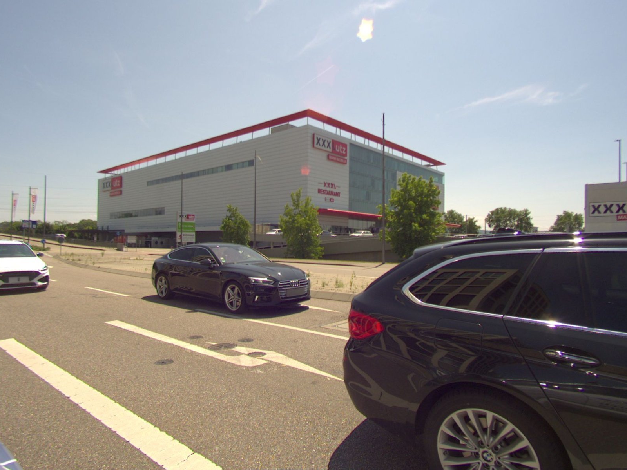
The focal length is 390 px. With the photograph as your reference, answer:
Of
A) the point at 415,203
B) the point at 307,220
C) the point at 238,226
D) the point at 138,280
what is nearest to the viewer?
the point at 138,280

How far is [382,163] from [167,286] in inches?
964

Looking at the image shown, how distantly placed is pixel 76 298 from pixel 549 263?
34.6 feet

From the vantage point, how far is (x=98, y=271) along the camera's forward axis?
18.8 m

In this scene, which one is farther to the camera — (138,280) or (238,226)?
(238,226)

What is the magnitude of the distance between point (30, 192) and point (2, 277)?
76339 mm

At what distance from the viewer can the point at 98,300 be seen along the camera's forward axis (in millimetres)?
9400

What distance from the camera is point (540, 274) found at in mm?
2178

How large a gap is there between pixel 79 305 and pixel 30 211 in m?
79.1

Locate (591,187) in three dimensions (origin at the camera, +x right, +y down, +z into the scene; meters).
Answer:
(21.34, -3.55, 31.68)

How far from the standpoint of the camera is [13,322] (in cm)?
666

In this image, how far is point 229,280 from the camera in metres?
7.83

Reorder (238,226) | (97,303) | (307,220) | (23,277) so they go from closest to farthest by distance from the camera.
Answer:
(97,303) < (23,277) < (307,220) < (238,226)

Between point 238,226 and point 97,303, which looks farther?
point 238,226

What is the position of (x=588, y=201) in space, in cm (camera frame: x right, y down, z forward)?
(2120, -250, 3183)

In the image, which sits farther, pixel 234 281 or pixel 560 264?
pixel 234 281

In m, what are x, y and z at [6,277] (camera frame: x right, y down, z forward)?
(-8.56, 1.16, 10.33)

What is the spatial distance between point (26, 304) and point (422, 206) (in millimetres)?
30531

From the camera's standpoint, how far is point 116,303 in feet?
29.3

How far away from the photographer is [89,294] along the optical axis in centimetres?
1030

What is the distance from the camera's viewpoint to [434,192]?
3351 centimetres

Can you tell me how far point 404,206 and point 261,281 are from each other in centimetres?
2777

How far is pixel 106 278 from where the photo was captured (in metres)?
15.3
